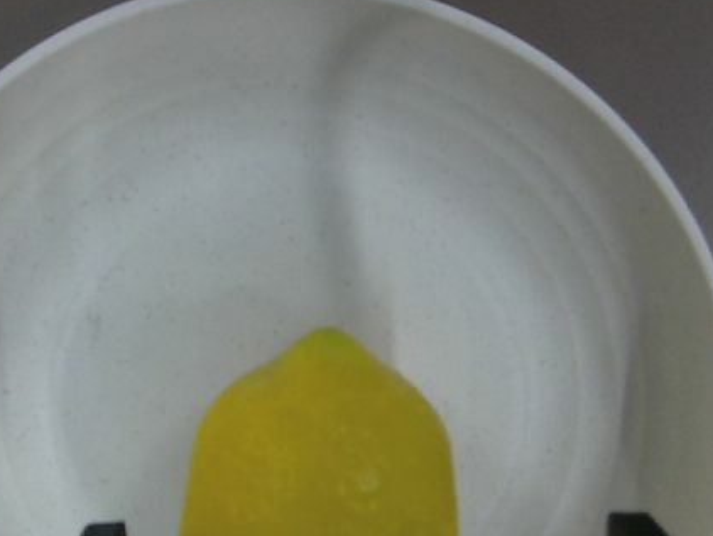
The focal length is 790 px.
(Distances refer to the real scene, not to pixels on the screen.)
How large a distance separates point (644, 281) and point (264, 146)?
0.301ft

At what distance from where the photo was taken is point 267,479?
0.143m

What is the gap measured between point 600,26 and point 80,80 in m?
0.119

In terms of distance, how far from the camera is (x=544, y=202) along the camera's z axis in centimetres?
18.3

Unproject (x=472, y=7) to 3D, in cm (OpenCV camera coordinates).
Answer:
(2.7, -6.0, 18.4)

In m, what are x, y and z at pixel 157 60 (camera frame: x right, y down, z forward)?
(-0.043, -0.045, 0.167)

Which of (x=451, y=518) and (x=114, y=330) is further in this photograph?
(x=114, y=330)

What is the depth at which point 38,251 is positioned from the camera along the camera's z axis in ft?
0.600

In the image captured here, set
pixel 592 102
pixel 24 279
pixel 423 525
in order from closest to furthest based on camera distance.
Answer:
pixel 423 525 → pixel 592 102 → pixel 24 279

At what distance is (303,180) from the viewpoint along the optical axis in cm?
18.5

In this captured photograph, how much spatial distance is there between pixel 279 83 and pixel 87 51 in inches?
1.66

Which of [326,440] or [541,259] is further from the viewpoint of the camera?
[541,259]

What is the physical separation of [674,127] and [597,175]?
0.031 metres

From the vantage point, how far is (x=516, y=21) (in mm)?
185

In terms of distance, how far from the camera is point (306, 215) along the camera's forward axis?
18.7 centimetres

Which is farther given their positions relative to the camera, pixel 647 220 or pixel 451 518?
pixel 647 220

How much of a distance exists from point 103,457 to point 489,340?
10.0cm

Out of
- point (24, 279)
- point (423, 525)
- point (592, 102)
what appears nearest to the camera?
point (423, 525)

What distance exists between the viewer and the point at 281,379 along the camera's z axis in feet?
0.505

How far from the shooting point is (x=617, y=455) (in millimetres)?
195

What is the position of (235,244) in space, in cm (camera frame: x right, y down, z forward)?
(-2.9, -0.6, 18.7)

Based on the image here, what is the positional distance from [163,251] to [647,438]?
0.404 ft

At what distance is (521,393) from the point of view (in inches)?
7.72
